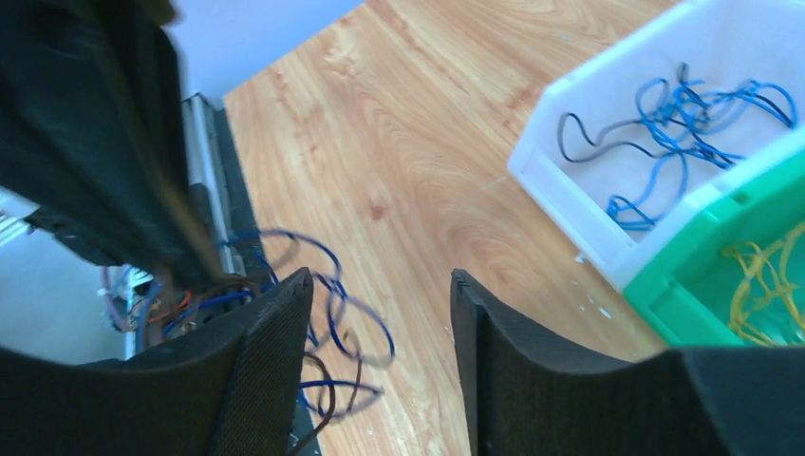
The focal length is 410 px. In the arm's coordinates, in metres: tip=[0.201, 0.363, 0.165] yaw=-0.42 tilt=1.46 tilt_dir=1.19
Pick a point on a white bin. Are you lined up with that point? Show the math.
White bin: pixel (556, 181)
Spot straight below the gripper: (470, 377)
Gap right in the picture ~ 0.078 m
Gap up in the picture ~ 0.108 m
Picture right, in the arm's axes = (cos(yaw), sin(yaw)) = (cos(-0.42), sin(-0.42)) = (0.913, -0.408)
Picture up, in the arm's axes = (-sin(yaw), cos(yaw)) = (0.408, 0.913)
Move = gap right * picture right + gap up * picture up = 0.078 * (0.913, -0.408) + 0.108 * (0.408, 0.913) = (0.115, 0.067) m
Goal = tip + move = (0.201, 0.363) + (0.115, 0.067) = (0.316, 0.430) m
Length of the move = sqrt(0.115**2 + 0.067**2) = 0.133 m
Lined up (within 0.02 m)? 0.133 >= 0.02, so no
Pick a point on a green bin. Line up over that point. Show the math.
Green bin: pixel (707, 275)
Spot straight below the gripper: (470, 377)
Gap right in the picture ~ 0.148 m
Gap up in the picture ~ 0.041 m
Picture right, in the arm's axes = (cos(yaw), sin(yaw)) = (cos(-0.42), sin(-0.42)) = (0.913, -0.408)
Picture up, in the arm's axes = (-sin(yaw), cos(yaw)) = (0.408, 0.913)
Move = gap right * picture right + gap up * picture up = 0.148 * (0.913, -0.408) + 0.041 * (0.408, 0.913) = (0.152, -0.023) m
Goal = tip + move = (0.201, 0.363) + (0.152, -0.023) = (0.353, 0.340) m
Length of the move = sqrt(0.152**2 + (-0.023)**2) = 0.154 m
Lined up before moving (within 0.02 m)? 0.154 >= 0.02, so no
